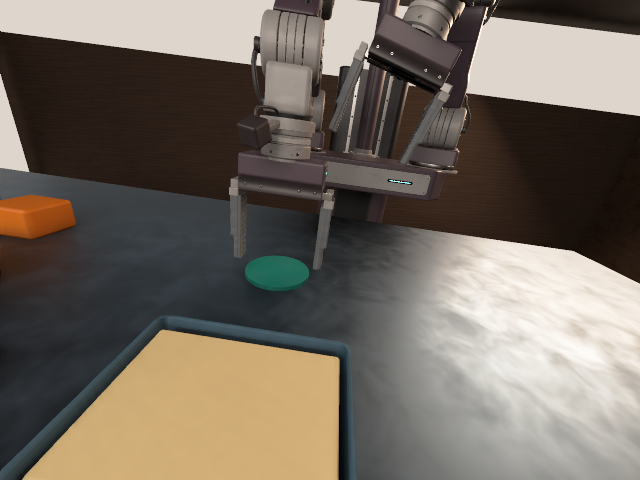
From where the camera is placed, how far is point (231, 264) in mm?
416

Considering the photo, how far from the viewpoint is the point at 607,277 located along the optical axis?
22.54 inches

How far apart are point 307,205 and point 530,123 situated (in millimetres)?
1794

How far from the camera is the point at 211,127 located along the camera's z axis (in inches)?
81.94

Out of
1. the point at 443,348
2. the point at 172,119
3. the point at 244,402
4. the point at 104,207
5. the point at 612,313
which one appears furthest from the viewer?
the point at 172,119

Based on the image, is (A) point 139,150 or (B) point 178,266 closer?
(B) point 178,266

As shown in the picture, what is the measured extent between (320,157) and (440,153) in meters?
0.337

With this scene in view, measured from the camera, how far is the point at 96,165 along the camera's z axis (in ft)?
7.461

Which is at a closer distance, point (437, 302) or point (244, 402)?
point (244, 402)

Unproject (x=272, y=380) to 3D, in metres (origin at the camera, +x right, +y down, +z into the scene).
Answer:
(-0.036, 0.106, 0.194)

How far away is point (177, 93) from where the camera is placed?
2.007 m

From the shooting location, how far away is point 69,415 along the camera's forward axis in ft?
0.511

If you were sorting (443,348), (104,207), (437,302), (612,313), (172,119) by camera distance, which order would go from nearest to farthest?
1. (443,348)
2. (437,302)
3. (612,313)
4. (104,207)
5. (172,119)

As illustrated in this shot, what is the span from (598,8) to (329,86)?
166.9 cm

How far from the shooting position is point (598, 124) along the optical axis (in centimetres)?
186.8

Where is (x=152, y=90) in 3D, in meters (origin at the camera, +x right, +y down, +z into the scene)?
(-1.313, -1.172, 2.013)

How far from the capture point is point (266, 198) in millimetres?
2266

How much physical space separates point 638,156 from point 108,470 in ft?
9.840

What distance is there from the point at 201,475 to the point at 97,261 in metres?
0.367

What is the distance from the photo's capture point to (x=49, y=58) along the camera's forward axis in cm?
198.6

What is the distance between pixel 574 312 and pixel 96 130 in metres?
3.062

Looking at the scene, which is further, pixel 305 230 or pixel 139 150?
pixel 139 150

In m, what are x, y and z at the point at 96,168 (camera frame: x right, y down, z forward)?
(-1.988, -0.636, 2.284)
